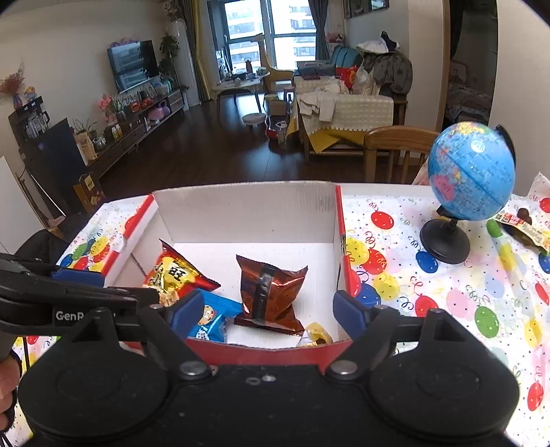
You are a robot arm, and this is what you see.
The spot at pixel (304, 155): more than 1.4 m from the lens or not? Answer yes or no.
yes
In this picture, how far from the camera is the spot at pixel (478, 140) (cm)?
roughly 21.4 cm
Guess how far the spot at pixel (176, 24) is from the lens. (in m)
roughly 3.006 m
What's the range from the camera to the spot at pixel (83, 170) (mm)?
roughly 1861 mm
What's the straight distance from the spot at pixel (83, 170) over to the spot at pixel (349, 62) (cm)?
roughly 297.1 cm
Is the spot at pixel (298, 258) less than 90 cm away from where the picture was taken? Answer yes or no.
yes
